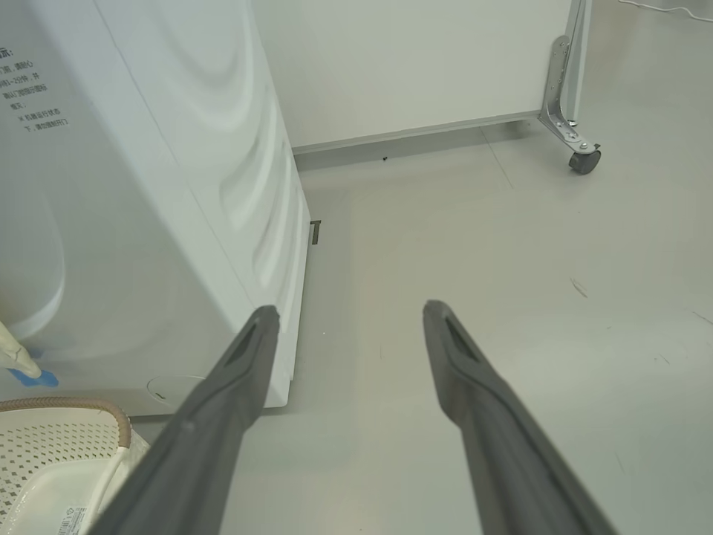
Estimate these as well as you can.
<question>What is the depth value of the big white washing machine at pixel (x=175, y=193)? Give it in mm. Tell me briefly.</question>
<answer>Maybe 291 mm.</answer>
<question>Quick one: depth of the spot at pixel (x=376, y=254)? Give it in mm. Tell me briefly.</question>
<answer>The spot at pixel (x=376, y=254) sits about 726 mm away.</answer>
<question>At what distance from the camera does the spot at pixel (x=273, y=122) appear? Give it in mm. Tell me briefly.</question>
<answer>Somewhere near 588 mm.</answer>
<question>Range to the spot at pixel (x=271, y=465)? Give it in mm. Tell me briefly.</question>
<answer>Its depth is about 468 mm.</answer>
<question>How far does the spot at pixel (x=205, y=143) lie from the point of view of this shot? Give it in mm. Tell me briefly.</question>
<answer>350 mm, roughly.</answer>
<question>How far is the big white washing machine at pixel (x=175, y=193) away from the spot at pixel (x=330, y=283)? Give it in mm. Tell me briefly.</question>
<answer>approx 419 mm</answer>
<question>Determine whether the spot at pixel (x=163, y=90) is located at a distance greater than 200 mm from the camera.</question>
<answer>yes</answer>
